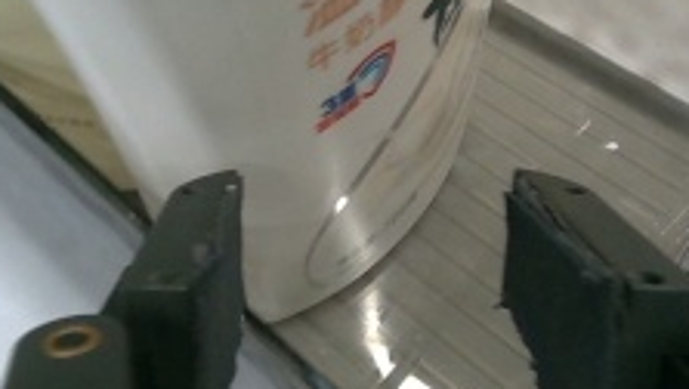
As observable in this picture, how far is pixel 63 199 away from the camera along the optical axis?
211mm

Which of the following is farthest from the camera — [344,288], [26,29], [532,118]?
[532,118]

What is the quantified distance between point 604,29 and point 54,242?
0.613ft

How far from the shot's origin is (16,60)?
0.143 meters

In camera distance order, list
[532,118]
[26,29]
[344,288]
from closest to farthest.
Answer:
[26,29] < [344,288] < [532,118]

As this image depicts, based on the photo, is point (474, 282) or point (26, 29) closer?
point (26, 29)

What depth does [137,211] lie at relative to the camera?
0.122m

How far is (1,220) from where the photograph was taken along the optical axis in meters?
0.209

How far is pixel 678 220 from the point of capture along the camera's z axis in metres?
0.199

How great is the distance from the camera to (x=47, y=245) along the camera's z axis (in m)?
0.204

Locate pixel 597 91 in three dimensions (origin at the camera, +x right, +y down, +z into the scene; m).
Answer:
(0.082, -0.034, 0.220)

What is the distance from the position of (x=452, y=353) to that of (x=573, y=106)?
0.091 m

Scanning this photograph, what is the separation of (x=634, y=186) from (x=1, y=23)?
17.5 cm

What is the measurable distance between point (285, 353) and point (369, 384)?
3.29 inches

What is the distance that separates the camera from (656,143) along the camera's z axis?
0.211m

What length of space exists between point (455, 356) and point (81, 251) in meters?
0.115

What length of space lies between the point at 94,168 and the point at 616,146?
0.157 metres

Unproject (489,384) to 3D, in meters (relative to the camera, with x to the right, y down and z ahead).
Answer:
(0.038, 0.050, 0.180)

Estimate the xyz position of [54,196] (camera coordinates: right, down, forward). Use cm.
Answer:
(-9.3, 0.0, 21.1)

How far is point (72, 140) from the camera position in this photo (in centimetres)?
13.0

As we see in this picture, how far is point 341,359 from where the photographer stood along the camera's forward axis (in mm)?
185

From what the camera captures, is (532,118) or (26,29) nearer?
(26,29)

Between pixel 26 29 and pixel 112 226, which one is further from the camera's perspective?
pixel 112 226
